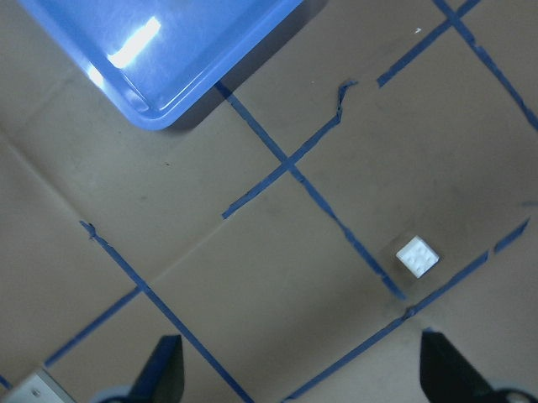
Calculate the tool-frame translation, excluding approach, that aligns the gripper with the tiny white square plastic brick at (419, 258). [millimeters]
Right 161 millimeters / down 36 millimeters.

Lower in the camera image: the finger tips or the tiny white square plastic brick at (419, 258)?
The finger tips.

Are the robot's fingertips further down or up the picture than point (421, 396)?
Up.

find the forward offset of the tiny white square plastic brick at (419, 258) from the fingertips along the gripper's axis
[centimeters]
29.3 centimeters.

